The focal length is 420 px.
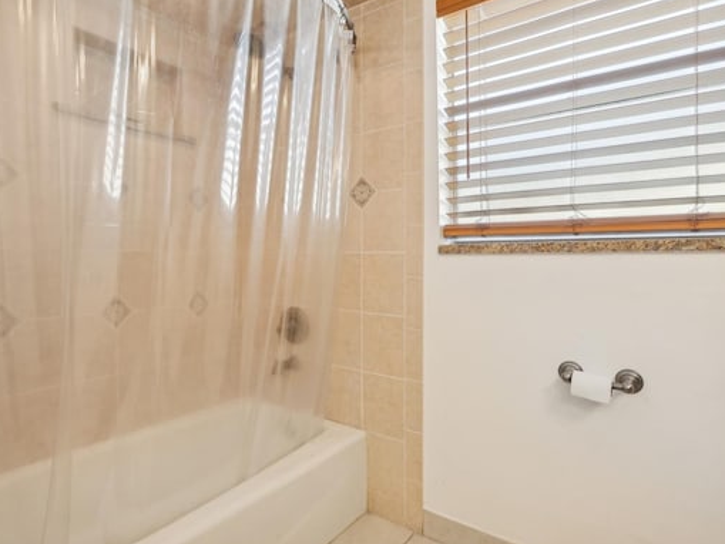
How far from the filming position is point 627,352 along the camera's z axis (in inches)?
46.2

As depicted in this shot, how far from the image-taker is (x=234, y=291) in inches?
46.5

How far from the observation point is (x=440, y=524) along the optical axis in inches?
57.8

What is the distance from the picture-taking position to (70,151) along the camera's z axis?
2.62 ft

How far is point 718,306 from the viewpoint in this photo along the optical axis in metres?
1.08

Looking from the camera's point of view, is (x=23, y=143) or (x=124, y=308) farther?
(x=124, y=308)

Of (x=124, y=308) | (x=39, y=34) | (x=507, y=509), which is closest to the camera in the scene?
(x=39, y=34)

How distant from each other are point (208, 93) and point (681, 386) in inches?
55.6

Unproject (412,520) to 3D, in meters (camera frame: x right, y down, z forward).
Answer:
(0.17, 0.89, 1.53)

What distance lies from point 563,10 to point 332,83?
723 millimetres

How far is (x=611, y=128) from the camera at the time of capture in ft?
3.91

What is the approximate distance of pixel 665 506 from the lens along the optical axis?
1.15m

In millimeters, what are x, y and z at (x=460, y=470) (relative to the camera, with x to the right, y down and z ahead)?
(321, 659, 1433)

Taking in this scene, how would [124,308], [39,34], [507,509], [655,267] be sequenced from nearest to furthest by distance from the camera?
1. [39,34]
2. [124,308]
3. [655,267]
4. [507,509]

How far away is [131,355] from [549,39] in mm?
1448

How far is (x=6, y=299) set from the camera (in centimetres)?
84

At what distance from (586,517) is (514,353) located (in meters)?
0.48

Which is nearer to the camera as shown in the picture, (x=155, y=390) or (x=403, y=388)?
(x=155, y=390)

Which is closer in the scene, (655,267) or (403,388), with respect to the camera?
(655,267)

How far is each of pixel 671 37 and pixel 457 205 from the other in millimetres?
673

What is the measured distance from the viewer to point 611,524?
3.97 ft

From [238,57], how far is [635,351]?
1301 millimetres

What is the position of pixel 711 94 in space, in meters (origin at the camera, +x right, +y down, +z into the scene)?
(0.85, -0.43, 1.09)
